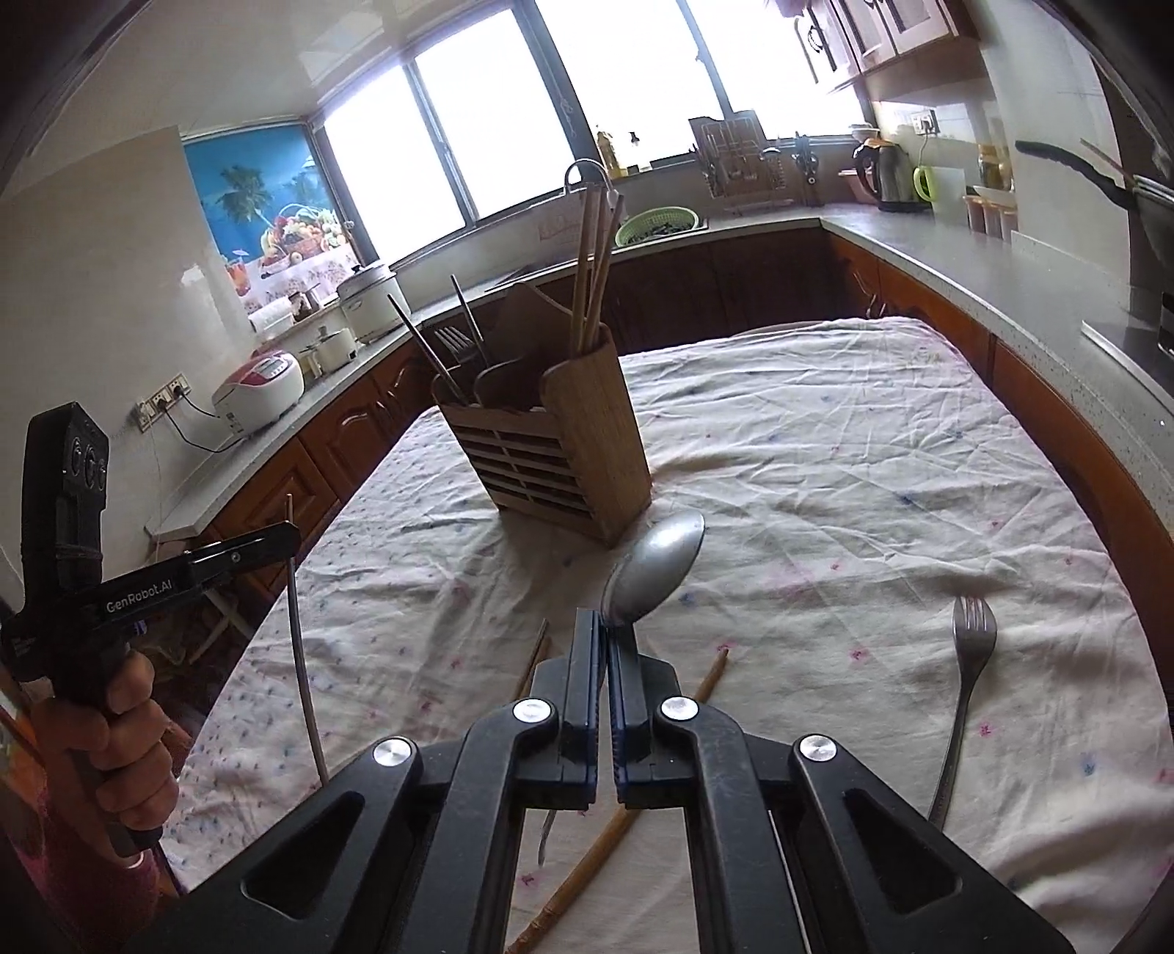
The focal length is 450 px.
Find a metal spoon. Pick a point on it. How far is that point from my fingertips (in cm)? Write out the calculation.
Where the fingertips would meet: pixel (600, 628), depth ≈ 12.9 cm
Metal spoon: pixel (654, 566), depth ≈ 10.2 cm
Ahead = object depth - fingertip depth = 10.2 - 12.9 = -2.7 cm
Right of the fingertips ≈ 1.2 cm
Down from the fingertips ≈ -2.2 cm
Distance = √(ahead² + right² + down²) = √((-2.7)² + 1.2² + (-2.2)²) = 3.7 cm
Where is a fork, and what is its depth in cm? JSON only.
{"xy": [965, 676], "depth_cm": 15.5}
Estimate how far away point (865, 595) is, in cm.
22.4
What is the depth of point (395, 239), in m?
2.008
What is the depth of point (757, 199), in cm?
129.3
